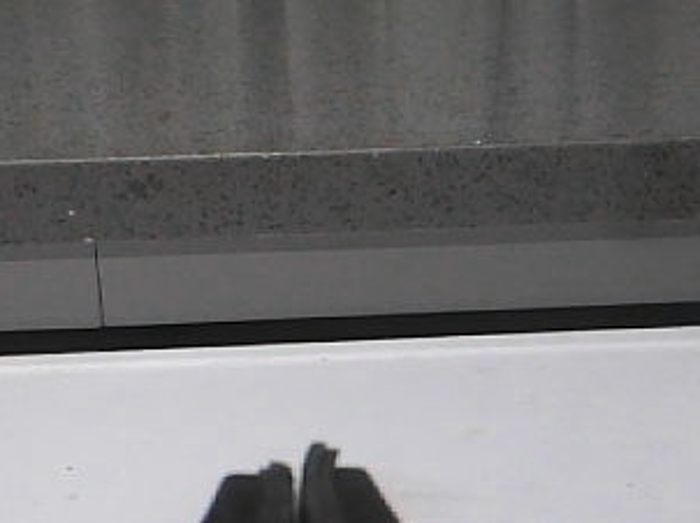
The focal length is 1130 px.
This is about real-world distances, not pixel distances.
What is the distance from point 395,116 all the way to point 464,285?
0.09 meters

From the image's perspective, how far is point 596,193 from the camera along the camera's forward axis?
0.51 m

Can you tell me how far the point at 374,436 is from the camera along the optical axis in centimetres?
46.6

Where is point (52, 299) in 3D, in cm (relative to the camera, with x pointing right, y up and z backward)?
(-13.9, -1.8, -52.4)

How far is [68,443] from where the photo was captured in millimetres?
459

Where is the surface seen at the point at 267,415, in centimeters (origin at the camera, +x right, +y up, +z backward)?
(-3.5, -6.6, -48.0)

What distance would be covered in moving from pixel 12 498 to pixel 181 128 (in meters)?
0.19

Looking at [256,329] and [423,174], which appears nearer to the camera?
[423,174]

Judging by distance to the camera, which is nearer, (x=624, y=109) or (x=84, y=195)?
(x=84, y=195)

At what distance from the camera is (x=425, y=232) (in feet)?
1.70

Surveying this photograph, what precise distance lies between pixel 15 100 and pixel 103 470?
8.69 inches

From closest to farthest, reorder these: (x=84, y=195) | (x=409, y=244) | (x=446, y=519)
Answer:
(x=446, y=519) → (x=84, y=195) → (x=409, y=244)

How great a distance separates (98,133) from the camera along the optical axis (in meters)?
0.52

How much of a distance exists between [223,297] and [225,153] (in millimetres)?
74

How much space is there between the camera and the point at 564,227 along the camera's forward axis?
520 mm

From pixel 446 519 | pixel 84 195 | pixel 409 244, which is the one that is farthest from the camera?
pixel 409 244

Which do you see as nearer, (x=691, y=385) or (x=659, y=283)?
(x=691, y=385)

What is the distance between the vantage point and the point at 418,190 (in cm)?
50.6

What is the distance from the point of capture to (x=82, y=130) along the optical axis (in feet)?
1.73

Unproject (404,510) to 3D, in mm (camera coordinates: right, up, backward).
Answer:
(20, -93, -423)

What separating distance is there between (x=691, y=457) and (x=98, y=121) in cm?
30.5

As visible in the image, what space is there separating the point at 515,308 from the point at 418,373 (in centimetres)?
6.6

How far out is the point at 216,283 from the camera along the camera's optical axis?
1.733 feet
